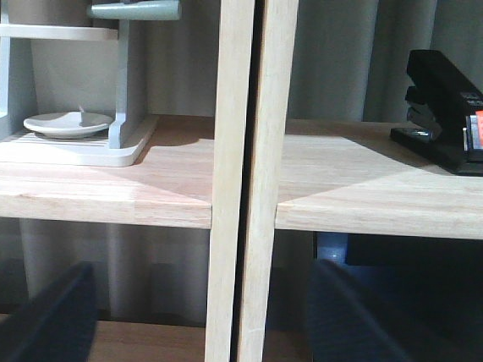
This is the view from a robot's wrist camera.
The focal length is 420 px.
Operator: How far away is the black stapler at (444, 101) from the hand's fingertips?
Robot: 35.6 cm
